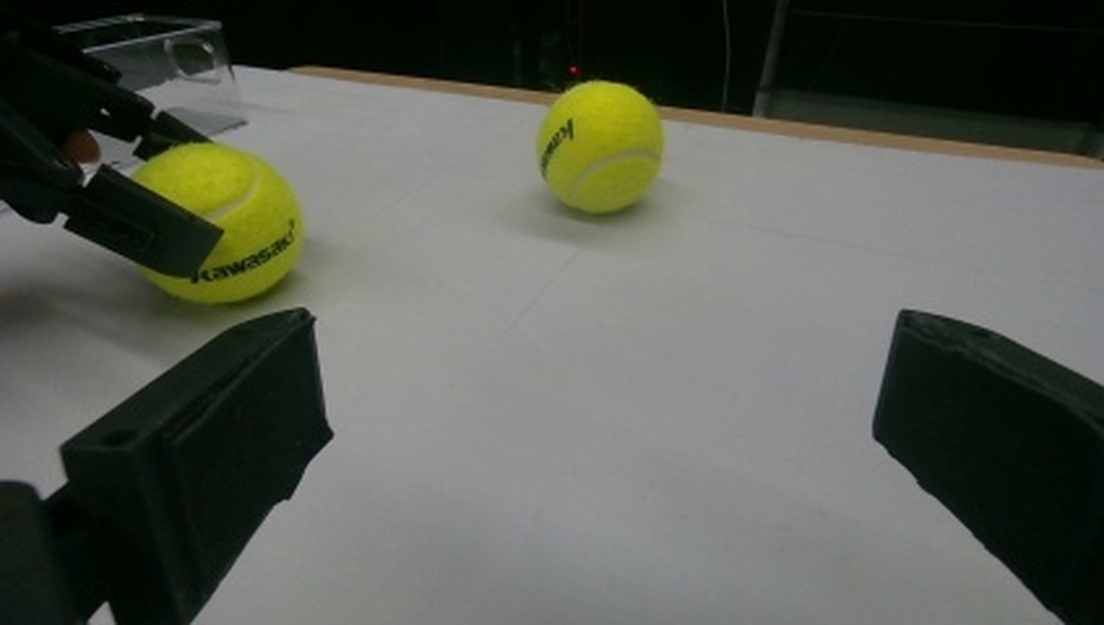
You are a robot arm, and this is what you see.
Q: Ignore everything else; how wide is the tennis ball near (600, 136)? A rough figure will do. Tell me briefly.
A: Probably around 6 cm.
